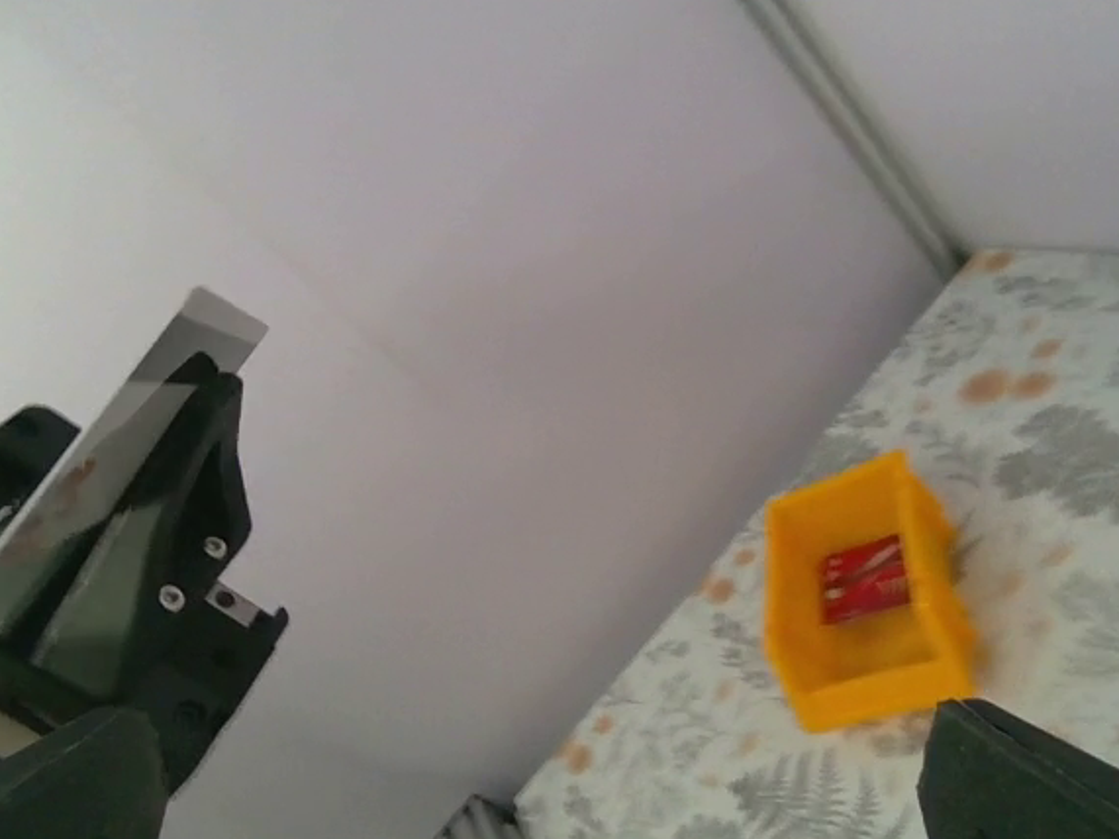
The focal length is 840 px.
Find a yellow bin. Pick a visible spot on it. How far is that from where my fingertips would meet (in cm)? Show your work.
Where the fingertips would meet: at (549, 747), depth ≈ 9.5 cm
Yellow bin: at (831, 655), depth ≈ 63.3 cm
Forward = object depth − fingertip depth = 63.3 − 9.5 = 53.8 cm
Right of the fingertips ≈ 22.4 cm
Down from the fingertips ≈ 12.2 cm
Total distance = √(forward² + right² + down²) = √(53.8² + 22.4² + 12.2²) = 59.5 cm
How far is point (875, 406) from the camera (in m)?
0.785
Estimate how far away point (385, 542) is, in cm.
73.9
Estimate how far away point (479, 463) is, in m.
0.750
